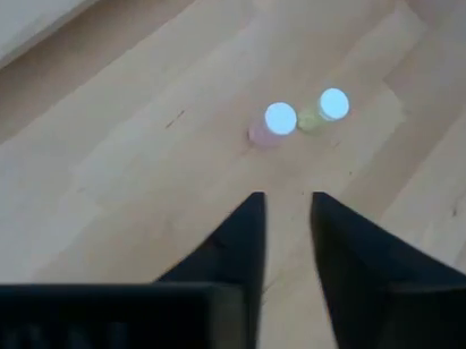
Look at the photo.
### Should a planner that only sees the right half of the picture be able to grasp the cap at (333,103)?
yes

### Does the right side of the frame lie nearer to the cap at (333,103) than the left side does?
yes

